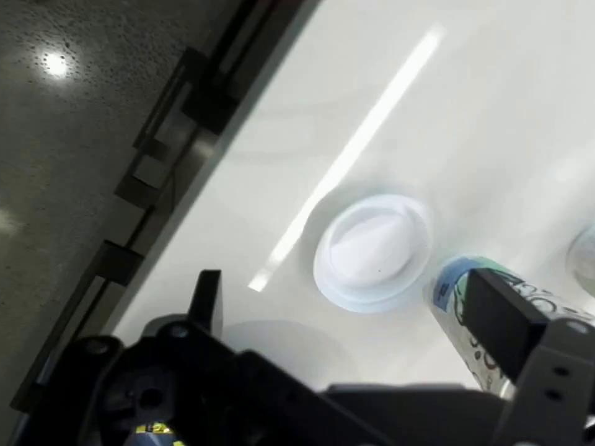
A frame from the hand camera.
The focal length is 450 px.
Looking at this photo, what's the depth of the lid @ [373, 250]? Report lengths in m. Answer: 0.345 m
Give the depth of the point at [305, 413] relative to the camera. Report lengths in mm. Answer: 79 mm
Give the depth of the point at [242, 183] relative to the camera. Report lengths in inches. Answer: 11.8 in
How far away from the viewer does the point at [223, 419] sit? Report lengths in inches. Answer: 3.7 in
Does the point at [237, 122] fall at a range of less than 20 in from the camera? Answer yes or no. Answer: Yes
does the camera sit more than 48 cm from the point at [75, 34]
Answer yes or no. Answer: Yes
